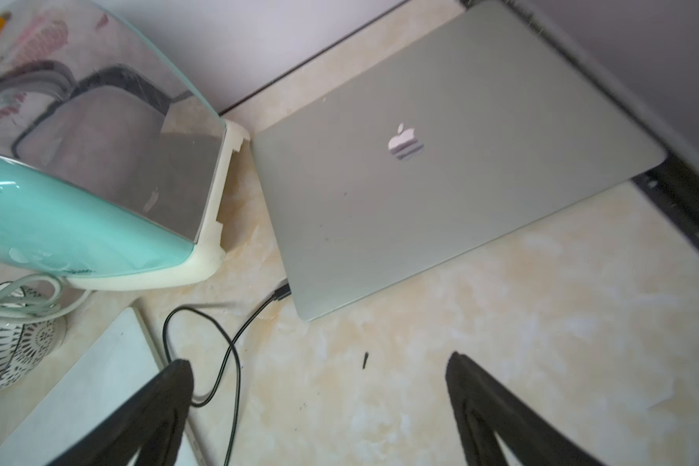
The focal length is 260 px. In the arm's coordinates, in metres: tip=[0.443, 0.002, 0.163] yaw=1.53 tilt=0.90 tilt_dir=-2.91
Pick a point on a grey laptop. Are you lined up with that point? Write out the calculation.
Grey laptop: at (521, 142)
Going straight down, the gripper lands at: (377, 358)
Gap right in the image: about 0.142 m
Gap up in the image: about 0.170 m
Image right, in the arm's axes = (cos(yaw), sin(yaw)) = (cos(1.53), sin(1.53)) = (0.041, 0.999)
Image up, in the arm's axes = (-sin(yaw), cos(yaw)) = (-0.999, 0.041)
Move = gap right * image right + gap up * image up = 0.142 * (0.041, 0.999) + 0.170 * (-0.999, 0.041) = (-0.164, 0.149) m
New position = tip + move = (0.443, 0.002) + (-0.164, 0.149) = (0.279, 0.151) m
Distance to move = sqrt((-0.164)^2 + 0.149^2) = 0.222 m
Lined up (within 0.02 m)? 0.222 >= 0.02, so no
